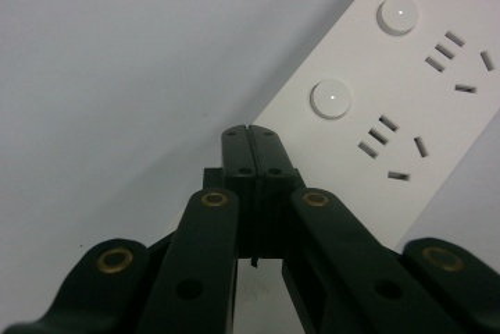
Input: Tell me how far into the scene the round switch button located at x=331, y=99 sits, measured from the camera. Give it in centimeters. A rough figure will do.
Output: 11 cm
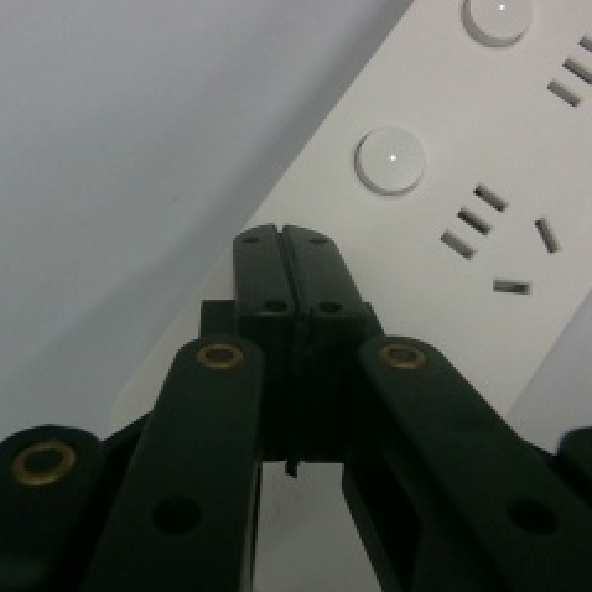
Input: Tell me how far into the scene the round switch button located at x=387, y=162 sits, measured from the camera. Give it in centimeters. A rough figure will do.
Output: 12 cm
